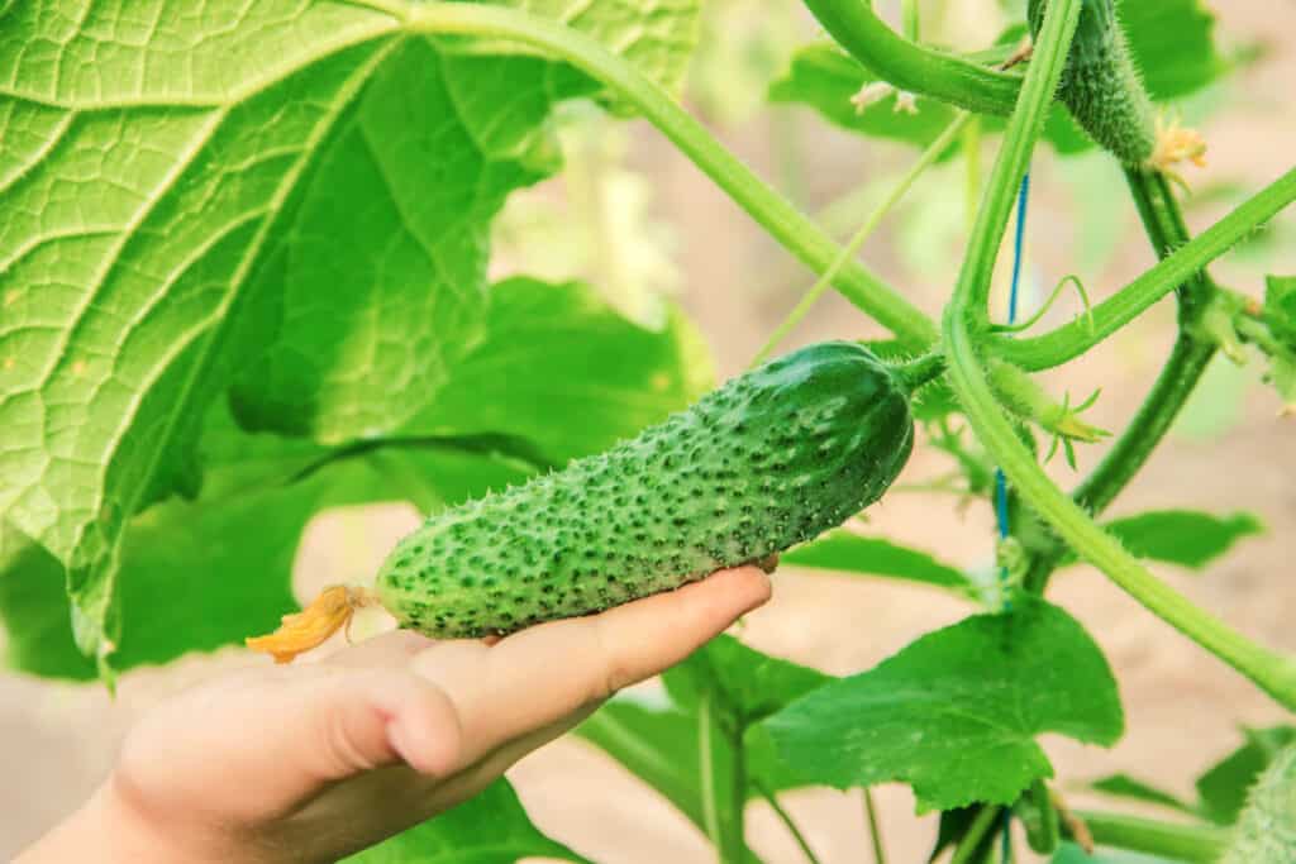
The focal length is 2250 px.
Tell me how far into the scene the surface at 137,401 sits, measured from the camera. Roughly is fine. Tell me briefly. 532 mm from the camera.
Tell me how far into the scene the hairy stem @ 1166,382 sits, measured from the camera. Roughly is fine. Tell me briefly. 490 mm from the camera.
Tell me how far into the scene the green cucumber @ 663,501 sits, measured from the camera. Roughly is fine. Tell me briefly. 450 mm from the camera.
Tell me how far into the scene the blue string @ 1014,316 sits, measured from the camera. Roughly is fine. Tell me briefly. 525 mm from the camera.
Tell me how far into the scene the green leaf @ 957,709 sits, measured from the camera. Roughly is fine. Tell me briefly. 503 mm from the camera.
Tell me how far into the scene the surface at 108,294 sits, measured from the camera. Roughly is fine. Tell me briefly. 523 mm from the camera.
Guess how far the surface at 386,454 is from the lens. Roughly is fine. Answer in a sentence. It's about 636 mm away.
